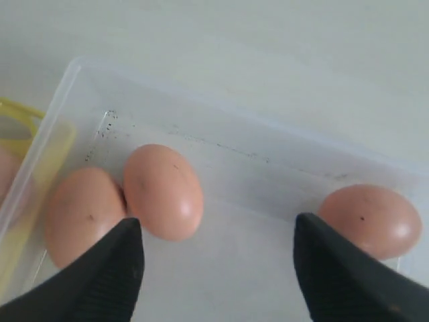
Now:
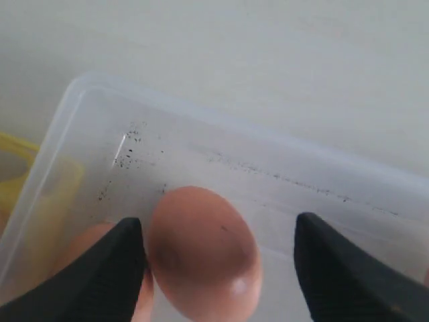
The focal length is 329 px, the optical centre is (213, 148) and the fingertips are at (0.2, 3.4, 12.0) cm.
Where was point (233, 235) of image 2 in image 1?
[183, 172]
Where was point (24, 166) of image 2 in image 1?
[28, 128]
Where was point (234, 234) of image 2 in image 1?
[184, 172]
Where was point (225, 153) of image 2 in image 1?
[181, 128]
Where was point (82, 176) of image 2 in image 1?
[75, 138]
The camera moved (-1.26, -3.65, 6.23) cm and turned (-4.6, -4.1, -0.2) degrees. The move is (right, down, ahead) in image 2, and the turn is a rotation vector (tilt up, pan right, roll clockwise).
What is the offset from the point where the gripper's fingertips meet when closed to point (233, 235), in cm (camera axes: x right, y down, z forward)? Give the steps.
Same point in image 1: (183, 172)
Lens distortion: small
With the camera's turn undone = (183, 172) rotated by (4.6, 4.1, 0.2) degrees = (207, 145)
Parallax in y = 145 - 235 = -90 px
Pixels from centre = 145 - 148 = -3 px
Depth = (focal length * move down - pixels from centre * move ahead) / parallax = (329 * (-3.65) - (-3) * 6.23) / (-90) = (-1200.85 - (-18.69)) / (-90) = -1182.16 / (-90) = 13.1 cm
Right of the camera = (x - centre x) * depth / focal length = (233 - 213) * 13.1 / 329 = 0.8 cm
Down from the camera = (y - centre y) * depth / focal length = (235 - 148) * 13.1 / 329 = 3.5 cm
From the fingertips = (right, down, depth) - fingertips = (0.8, 3.5, 13.1) - (0.2, 3.4, 12.0) = (0.6, 0.1, 1.1) cm
Is that point where the fingertips would close? maybe
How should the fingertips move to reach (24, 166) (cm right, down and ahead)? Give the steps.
Same point in image 1: (28, 128)
Lens distortion: small
With the camera's turn undone = (28, 128) rotated by (4.6, 4.1, 0.2) degrees = (57, 102)
Parallax in y = 102 - 166 = -64 px
Pixels from centre = 102 - 148 = -46 px
Depth = (focal length * move down - pixels from centre * move ahead) / parallax = (329 * (-3.65) - (-46) * 6.23) / (-64) = (-1200.85 - (-286.58)) / (-64) = -914.27 / (-64) = 14.3 cm
Right of the camera = (x - centre x) * depth / focal length = (24 - 213) * 14.3 / 329 = -8.2 cm
Down from the camera = (y - centre y) * depth / focal length = (166 - 148) * 14.3 / 329 = 0.8 cm
From the fingertips = (right, down, depth) - fingertips = (-8.2, 0.8, 14.3) - (0.2, 3.4, 12.0) = (-8.4, -2.6, 2.3) cm
Is that point where the fingertips would close? no
